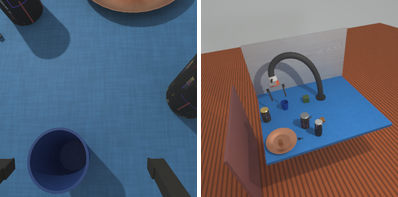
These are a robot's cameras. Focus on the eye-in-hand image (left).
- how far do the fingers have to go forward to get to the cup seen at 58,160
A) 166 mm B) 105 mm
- B)
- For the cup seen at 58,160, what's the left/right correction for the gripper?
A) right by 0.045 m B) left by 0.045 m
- B)
